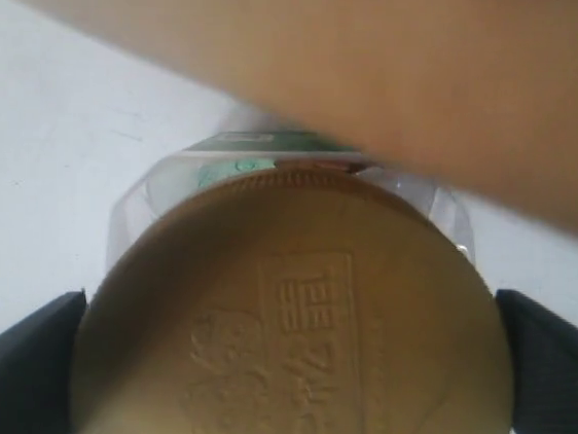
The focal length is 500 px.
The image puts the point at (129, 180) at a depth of 26.8 cm.
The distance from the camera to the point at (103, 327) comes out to 10.2 cm.
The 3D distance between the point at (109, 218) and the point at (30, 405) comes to 18.8 cm.
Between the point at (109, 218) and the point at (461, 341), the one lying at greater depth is the point at (109, 218).
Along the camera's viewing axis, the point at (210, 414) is 10.6 cm out.
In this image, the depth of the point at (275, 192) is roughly 9.9 cm.
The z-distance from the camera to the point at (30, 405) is 9.3 cm.
